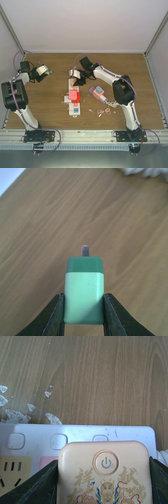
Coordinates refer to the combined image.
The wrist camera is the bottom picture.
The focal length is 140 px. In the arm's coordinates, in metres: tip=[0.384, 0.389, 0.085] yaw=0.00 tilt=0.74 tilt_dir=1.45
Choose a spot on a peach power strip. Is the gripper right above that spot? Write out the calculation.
Peach power strip: pixel (104, 472)
Spot straight below the gripper: (105, 467)
Error right in the image ~ -0.003 m
Error up in the image ~ -0.002 m
Image right, in the arm's axes = (cos(yaw), sin(yaw)) = (cos(0.00), sin(0.00)) = (1.000, 0.000)
Image up, in the arm's axes = (-sin(yaw), cos(yaw)) = (0.000, 1.000)
Move = error right * image right + error up * image up = -0.003 * (1.000, 0.000) + (-0.002) * (0.000, 1.000) = (-0.003, -0.002) m
New position = tip + move = (0.384, 0.389) + (-0.003, -0.002) = (0.381, 0.387) m
Length of the move = sqrt((-0.003)**2 + (-0.002)**2) = 0.004 m
Lined up (within 0.02 m)? 0.004 < 0.02, so yes
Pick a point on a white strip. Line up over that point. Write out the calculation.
White strip: pixel (76, 437)
Spot straight below the gripper: (105, 467)
Error right in the image ~ -0.026 m
Error up in the image ~ 0.027 m
Image right, in the arm's axes = (cos(yaw), sin(yaw)) = (cos(0.00), sin(0.00)) = (1.000, 0.000)
Image up, in the arm's axes = (-sin(yaw), cos(yaw)) = (0.000, 1.000)
Move = error right * image right + error up * image up = -0.026 * (1.000, 0.000) + 0.027 * (0.000, 1.000) = (-0.026, 0.027) m
New position = tip + move = (0.384, 0.389) + (-0.026, 0.027) = (0.358, 0.416) m
Length of the move = sqrt((-0.026)**2 + 0.027**2) = 0.037 m
Lined up to begin with (within 0.02 m)? 0.037 >= 0.02, so no
